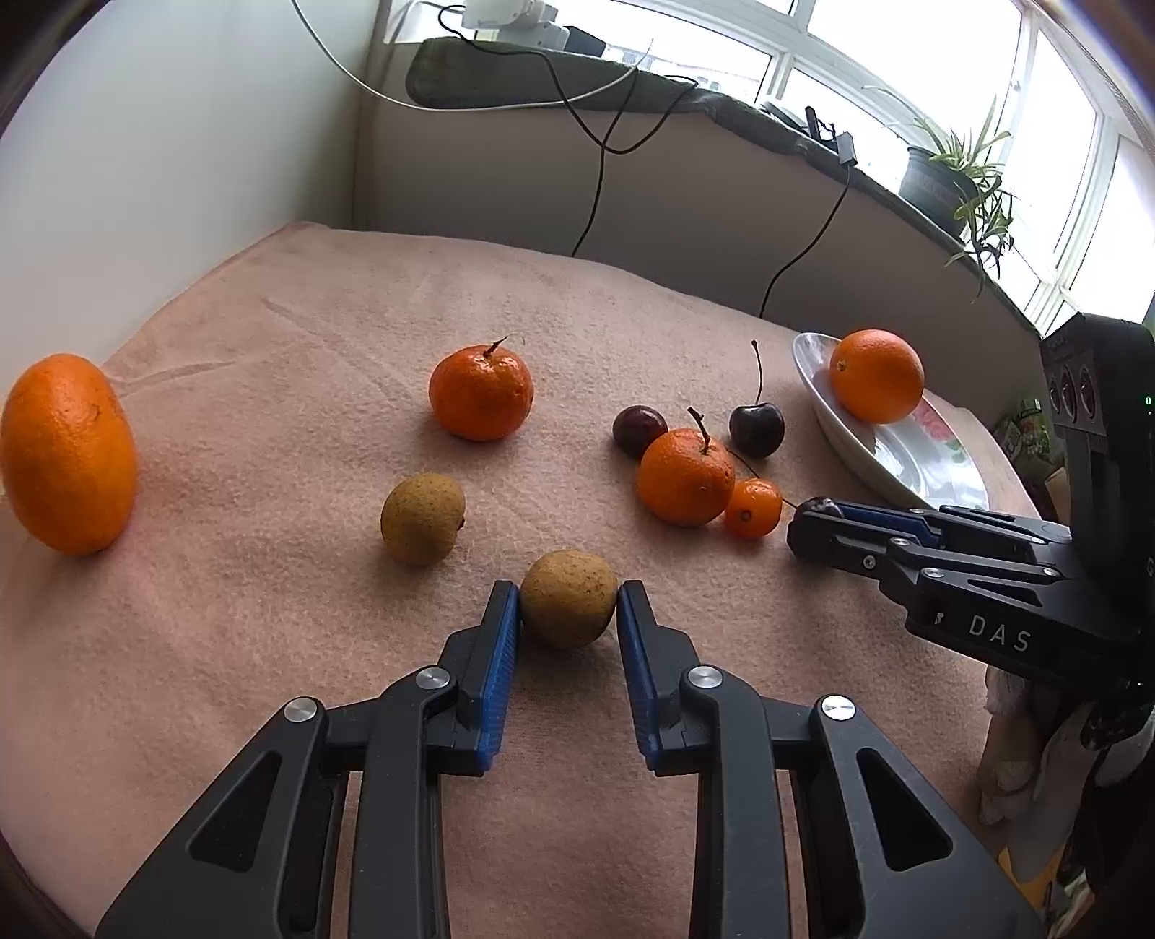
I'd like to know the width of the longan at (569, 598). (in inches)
around 1.0 inches
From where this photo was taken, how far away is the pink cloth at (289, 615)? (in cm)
around 10.6 centimeters
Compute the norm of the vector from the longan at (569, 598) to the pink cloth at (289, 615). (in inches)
around 3.2 inches
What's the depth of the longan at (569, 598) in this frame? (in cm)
around 10.9 centimeters
